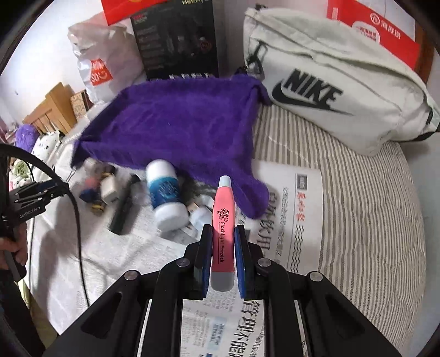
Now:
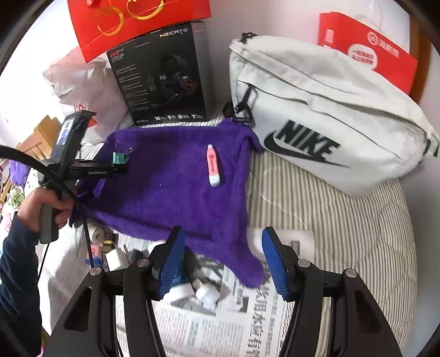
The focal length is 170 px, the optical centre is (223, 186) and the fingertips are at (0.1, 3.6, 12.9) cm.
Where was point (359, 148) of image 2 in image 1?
[361, 97]
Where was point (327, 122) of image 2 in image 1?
[330, 72]
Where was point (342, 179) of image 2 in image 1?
[347, 129]
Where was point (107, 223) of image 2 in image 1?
[109, 157]
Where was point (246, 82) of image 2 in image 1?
[257, 38]
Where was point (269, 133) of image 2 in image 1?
[277, 82]
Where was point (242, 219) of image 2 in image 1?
[248, 147]
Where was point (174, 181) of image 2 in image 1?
[181, 120]
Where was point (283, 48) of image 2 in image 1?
[291, 15]
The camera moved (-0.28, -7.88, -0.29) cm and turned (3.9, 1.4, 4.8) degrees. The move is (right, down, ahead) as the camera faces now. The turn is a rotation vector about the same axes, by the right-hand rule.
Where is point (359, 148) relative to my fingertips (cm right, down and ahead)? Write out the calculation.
Same point in image 1: (361, 97)
Lens distortion: too large to triangulate
Depth by eye ≈ 16.5 cm
Right of the camera ≈ 17.7 cm
Down from the camera ≈ -5.0 cm
From the fingertips = (right, down, depth) - fingertips = (17.7, -5.0, 16.5) - (0.1, 3.6, 12.9) = (17.6, -8.6, 3.6) cm
Between the fingers? no
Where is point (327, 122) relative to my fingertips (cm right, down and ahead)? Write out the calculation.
Same point in image 1: (330, 72)
Lens distortion: too large to triangulate
Depth by eye ≈ 18.1 cm
Right of the camera ≈ 13.8 cm
Down from the camera ≈ -8.5 cm
From the fingertips = (right, down, depth) - fingertips = (13.8, -8.5, 18.1) - (0.1, 3.6, 12.9) = (13.7, -12.1, 5.2) cm
Between the fingers? no
